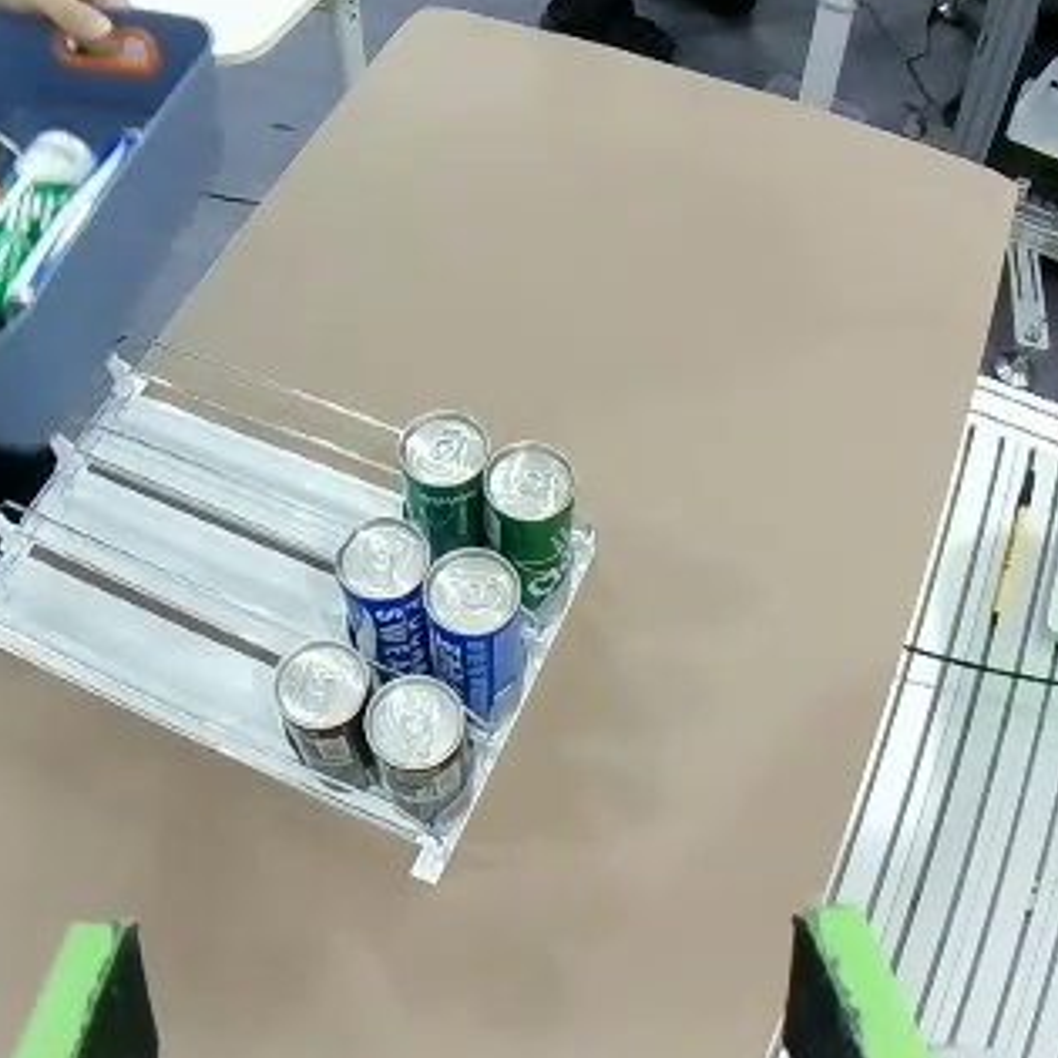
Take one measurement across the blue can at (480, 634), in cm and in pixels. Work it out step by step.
Physical span ≈ 5.0 cm
Endpoints: (431, 634), (522, 634)
Span in the image = 522 - 431 = 91 px
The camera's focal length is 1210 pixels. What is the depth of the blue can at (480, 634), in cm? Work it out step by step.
Depth = focal length · physical span / span in the image = 1210 · 5.0 / 91 = 66.5 cm
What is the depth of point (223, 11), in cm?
112.4
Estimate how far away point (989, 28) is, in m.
1.70
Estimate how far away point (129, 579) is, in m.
0.80
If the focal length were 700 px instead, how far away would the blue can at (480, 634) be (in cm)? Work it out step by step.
Depth = focal length · physical span / span in the image = 700 · 5.0 / 91 = 38.5 cm
